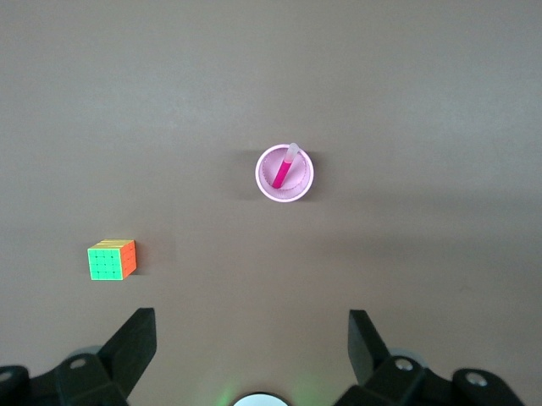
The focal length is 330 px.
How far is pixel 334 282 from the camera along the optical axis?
64.1cm

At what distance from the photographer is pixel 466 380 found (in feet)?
0.313

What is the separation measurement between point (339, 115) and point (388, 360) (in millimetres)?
528

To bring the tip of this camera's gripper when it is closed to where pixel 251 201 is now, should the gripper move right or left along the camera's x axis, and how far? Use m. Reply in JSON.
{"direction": "left", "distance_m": 0.030}

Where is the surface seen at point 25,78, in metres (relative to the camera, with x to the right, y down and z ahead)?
(-0.446, -0.232, 0.587)

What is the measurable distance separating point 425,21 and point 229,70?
1.128 ft

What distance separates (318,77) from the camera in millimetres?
572

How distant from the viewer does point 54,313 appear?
0.674m

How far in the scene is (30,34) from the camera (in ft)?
1.879

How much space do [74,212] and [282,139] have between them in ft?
1.398

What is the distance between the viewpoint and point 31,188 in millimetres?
625

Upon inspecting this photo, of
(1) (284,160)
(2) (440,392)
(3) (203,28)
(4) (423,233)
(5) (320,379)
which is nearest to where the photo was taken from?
(2) (440,392)

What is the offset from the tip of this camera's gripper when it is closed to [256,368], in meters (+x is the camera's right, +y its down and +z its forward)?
(-0.025, 0.276, 0.518)

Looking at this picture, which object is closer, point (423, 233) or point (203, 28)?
point (203, 28)

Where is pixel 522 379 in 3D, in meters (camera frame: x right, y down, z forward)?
(0.509, 0.353, 0.665)

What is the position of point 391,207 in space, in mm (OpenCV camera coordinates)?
(221, 2, 611)

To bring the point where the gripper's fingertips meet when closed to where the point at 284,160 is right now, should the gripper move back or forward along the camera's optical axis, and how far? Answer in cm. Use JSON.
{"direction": "forward", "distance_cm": 34.9}

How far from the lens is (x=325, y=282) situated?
0.641m

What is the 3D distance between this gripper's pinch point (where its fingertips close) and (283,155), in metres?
0.455

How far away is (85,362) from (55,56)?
65.7 centimetres

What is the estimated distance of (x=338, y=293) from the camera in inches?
25.39

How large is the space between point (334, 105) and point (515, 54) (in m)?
0.316

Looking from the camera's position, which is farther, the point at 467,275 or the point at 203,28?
the point at 467,275

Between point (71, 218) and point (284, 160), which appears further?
point (71, 218)

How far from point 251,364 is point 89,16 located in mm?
723

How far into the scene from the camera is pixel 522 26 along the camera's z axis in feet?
1.794

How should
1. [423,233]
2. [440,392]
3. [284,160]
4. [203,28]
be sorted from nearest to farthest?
[440,392] → [284,160] → [203,28] → [423,233]
